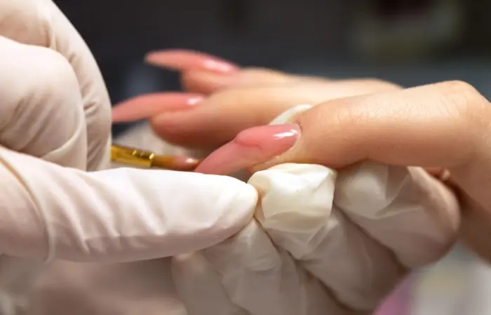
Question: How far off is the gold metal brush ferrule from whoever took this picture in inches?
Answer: The gold metal brush ferrule appears at a camera distance of 9.2 inches.

